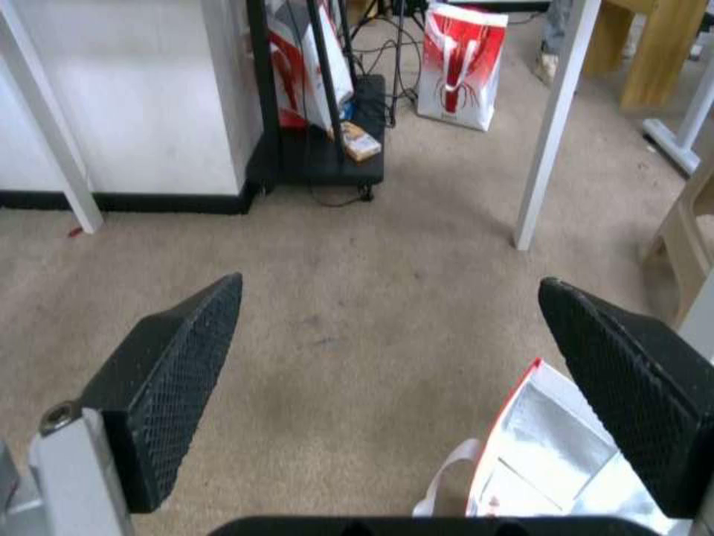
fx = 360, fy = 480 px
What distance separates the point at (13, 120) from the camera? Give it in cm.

95.2 cm

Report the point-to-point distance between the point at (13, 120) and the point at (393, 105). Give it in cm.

118.3 cm

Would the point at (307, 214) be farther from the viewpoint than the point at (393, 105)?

no

